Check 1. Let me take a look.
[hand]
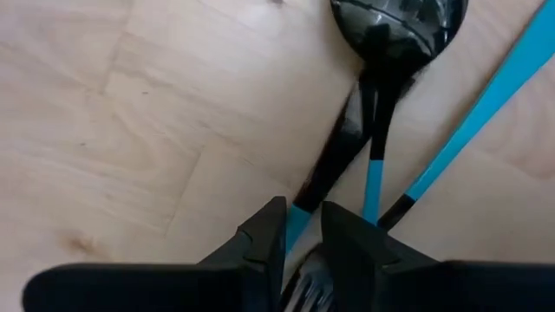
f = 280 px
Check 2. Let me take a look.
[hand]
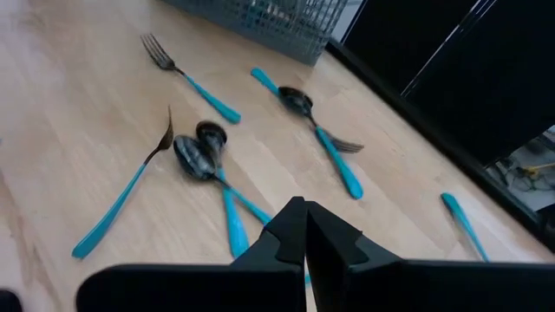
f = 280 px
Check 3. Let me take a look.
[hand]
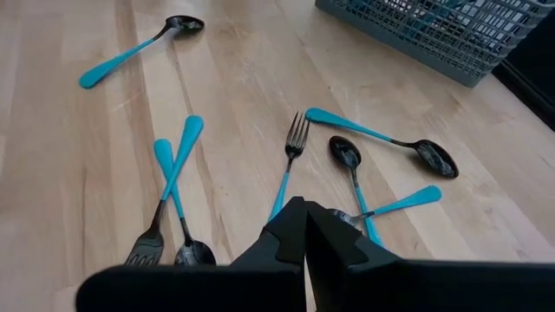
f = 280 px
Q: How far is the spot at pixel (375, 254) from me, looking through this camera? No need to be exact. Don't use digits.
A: Six centimetres.
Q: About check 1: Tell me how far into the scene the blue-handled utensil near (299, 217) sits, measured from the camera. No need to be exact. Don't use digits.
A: Twelve centimetres.
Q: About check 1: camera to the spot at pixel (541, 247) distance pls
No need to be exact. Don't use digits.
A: Twelve centimetres.
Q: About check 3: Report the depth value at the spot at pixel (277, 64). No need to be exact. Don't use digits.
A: Forty-one centimetres.
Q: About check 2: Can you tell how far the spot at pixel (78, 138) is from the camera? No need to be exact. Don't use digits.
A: Twenty-eight centimetres.
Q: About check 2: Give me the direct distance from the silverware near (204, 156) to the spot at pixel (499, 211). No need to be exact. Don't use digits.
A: Forty-two centimetres.
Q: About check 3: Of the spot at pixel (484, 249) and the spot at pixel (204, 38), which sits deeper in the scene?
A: The spot at pixel (204, 38).
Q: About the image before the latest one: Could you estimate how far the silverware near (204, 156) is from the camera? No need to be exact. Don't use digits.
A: Twenty-nine centimetres.
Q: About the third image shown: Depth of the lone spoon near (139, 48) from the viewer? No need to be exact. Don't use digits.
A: Thirty-eight centimetres.
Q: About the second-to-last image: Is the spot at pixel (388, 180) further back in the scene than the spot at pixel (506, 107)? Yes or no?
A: No.
